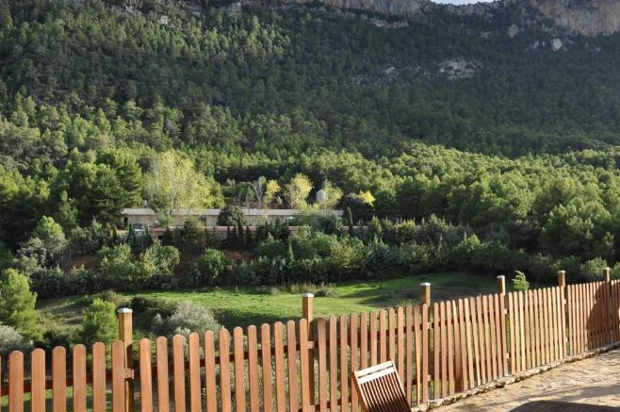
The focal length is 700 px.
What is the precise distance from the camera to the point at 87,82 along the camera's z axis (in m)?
77.2

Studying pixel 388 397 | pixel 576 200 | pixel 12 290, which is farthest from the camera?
pixel 576 200

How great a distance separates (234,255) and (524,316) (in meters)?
37.2

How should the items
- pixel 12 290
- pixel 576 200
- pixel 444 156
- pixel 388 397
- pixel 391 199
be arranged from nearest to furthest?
pixel 388 397 < pixel 12 290 < pixel 576 200 < pixel 391 199 < pixel 444 156

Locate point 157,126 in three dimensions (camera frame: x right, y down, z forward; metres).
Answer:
(-16.11, -8.38, 74.34)

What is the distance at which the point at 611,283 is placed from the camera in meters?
9.70

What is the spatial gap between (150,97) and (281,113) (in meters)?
14.8

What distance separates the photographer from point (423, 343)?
626cm

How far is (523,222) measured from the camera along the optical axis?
4146cm

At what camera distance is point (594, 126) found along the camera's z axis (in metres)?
65.8

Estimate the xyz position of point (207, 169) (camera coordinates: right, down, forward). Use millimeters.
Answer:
(-10125, -3644, 69530)

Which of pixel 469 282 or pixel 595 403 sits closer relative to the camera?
pixel 595 403

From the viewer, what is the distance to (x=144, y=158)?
67.0 meters

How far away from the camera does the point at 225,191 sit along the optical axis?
66.0 meters

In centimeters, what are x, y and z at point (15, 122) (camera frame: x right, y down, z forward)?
(-2883, -822, 6888)

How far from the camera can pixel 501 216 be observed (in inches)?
1698

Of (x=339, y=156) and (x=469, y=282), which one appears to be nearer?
(x=469, y=282)

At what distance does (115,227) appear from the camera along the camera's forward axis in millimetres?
52805

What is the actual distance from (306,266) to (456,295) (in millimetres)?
9501

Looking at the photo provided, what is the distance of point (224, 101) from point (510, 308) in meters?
74.1

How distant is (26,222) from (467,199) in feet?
103

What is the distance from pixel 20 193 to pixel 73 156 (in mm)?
13521
